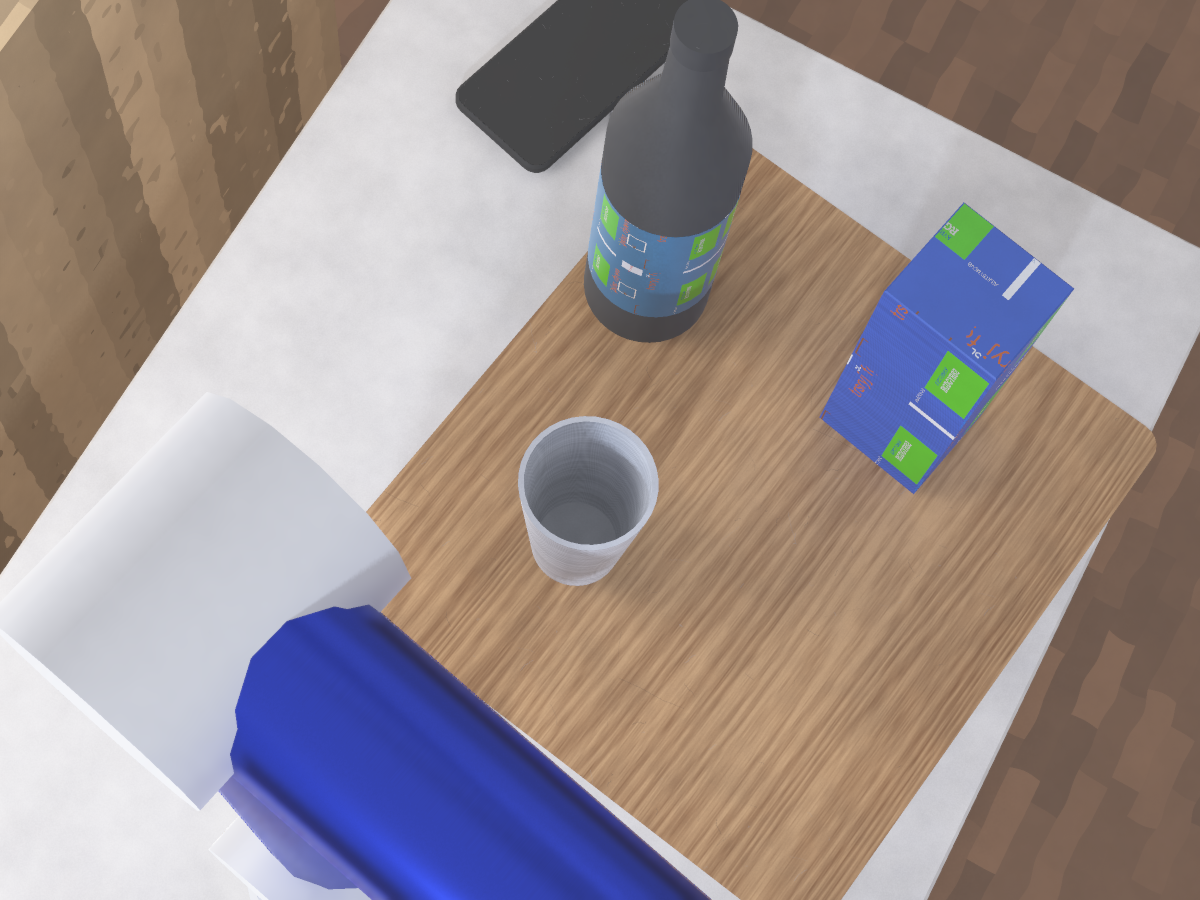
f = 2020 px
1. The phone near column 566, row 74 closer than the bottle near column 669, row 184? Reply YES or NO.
NO
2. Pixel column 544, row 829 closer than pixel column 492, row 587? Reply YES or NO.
YES
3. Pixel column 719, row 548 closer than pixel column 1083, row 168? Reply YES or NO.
YES
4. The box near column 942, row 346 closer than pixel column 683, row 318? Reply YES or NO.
YES
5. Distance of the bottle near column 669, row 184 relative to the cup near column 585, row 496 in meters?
about 0.216 metres
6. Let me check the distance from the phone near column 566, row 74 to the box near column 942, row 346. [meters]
about 0.351 metres
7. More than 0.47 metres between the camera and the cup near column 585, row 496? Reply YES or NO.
YES
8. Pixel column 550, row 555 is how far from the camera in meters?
about 1.088 metres
